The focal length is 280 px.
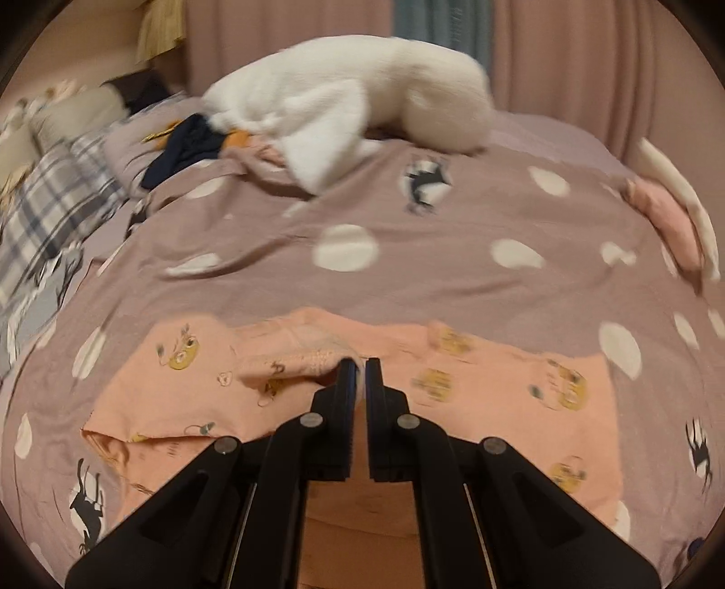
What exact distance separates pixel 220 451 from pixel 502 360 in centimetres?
19.9

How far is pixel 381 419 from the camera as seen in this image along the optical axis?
82mm

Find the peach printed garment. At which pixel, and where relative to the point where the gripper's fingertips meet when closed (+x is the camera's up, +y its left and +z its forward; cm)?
(499, 385), offset (-3.0, -9.9, 4.7)

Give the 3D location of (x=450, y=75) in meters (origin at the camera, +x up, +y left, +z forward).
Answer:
(0.295, -0.116, 0.269)

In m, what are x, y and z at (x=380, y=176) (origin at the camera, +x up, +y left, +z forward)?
(0.167, -0.024, 0.360)

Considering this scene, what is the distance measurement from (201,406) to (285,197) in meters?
0.351

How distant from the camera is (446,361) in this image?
19.1 centimetres

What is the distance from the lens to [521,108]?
80.8 cm

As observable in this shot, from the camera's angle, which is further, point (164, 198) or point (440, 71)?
point (164, 198)

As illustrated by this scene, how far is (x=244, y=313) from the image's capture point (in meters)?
0.242

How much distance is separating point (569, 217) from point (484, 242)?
0.537 feet

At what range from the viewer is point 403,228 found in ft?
1.026

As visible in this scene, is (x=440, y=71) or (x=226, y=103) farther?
(x=226, y=103)

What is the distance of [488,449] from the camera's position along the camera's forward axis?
63mm

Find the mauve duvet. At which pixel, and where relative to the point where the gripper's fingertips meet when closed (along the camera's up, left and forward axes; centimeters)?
(407,271), offset (6.0, -4.4, 14.2)

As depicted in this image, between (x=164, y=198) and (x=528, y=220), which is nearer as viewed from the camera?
(x=528, y=220)

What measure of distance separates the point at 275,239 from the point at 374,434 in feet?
0.866

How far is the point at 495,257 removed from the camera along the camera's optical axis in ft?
0.926

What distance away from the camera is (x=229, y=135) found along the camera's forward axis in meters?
0.411
